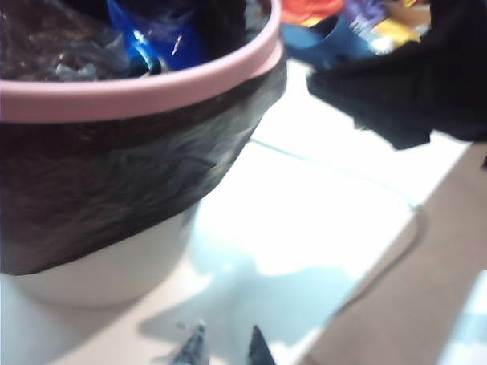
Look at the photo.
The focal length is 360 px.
the trash can at (109, 162) horizontal side vs hand ... Left
offset to the black garbage bag at (84, 186), gripper frame ... Left 73 millimeters, up 1 millimeter, forward 83 millimeters
